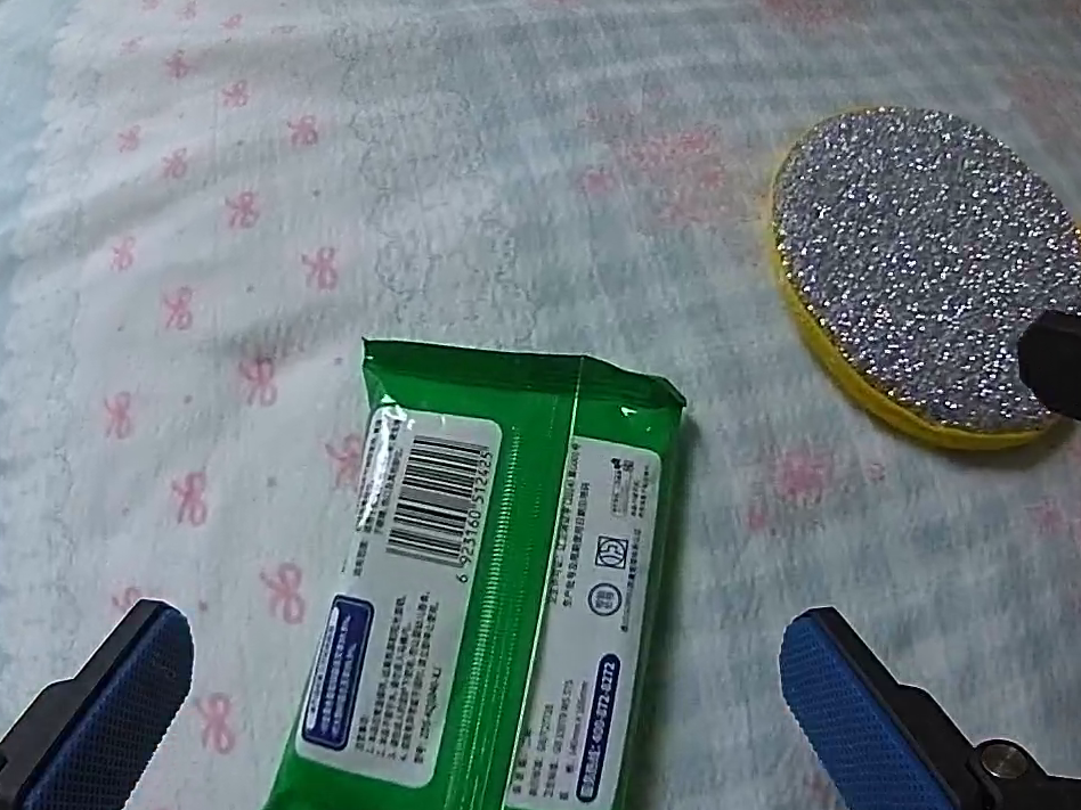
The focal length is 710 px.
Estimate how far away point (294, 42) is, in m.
0.244
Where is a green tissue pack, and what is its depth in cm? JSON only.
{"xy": [466, 718], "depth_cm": 13.0}
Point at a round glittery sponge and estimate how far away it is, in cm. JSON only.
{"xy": [923, 245], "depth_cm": 15.7}
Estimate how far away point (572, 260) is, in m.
0.190
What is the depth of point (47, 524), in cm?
18.1
